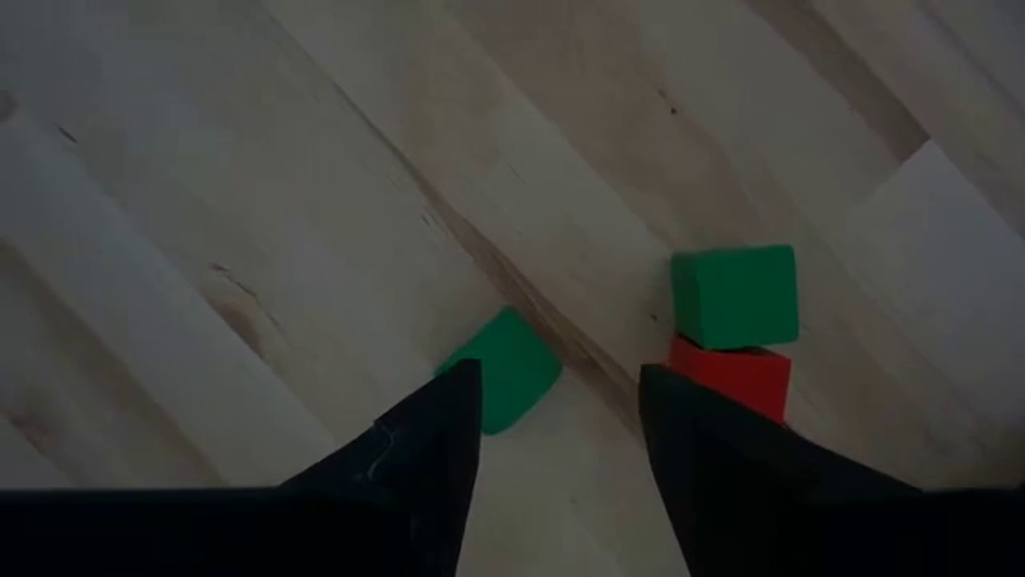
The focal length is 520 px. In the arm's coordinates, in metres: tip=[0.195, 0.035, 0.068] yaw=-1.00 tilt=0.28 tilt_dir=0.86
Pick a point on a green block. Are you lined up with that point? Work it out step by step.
Green block: at (505, 367)
Spot straight below the gripper: (564, 320)
Offset right in the picture ≈ -0.020 m
Offset up in the picture ≈ -0.013 m
Picture right, in the arm's axes = (cos(yaw), sin(yaw)) = (cos(-1.00), sin(-1.00)) = (0.540, -0.841)
Picture up, in the arm's axes = (-sin(yaw), cos(yaw)) = (0.841, 0.540)
Move = offset right × picture right + offset up × picture up = -0.020 × (0.540, -0.841) + (-0.013) × (0.841, 0.540) = (-0.022, 0.010) m
Target = tip + move = (0.195, 0.035) + (-0.022, 0.010) = (0.173, 0.045) m
Distance to move = √((-0.022)² + 0.010²) = 0.024 m
Lined up (within 0.02 m)? 0.024 ≥ 0.02, so no
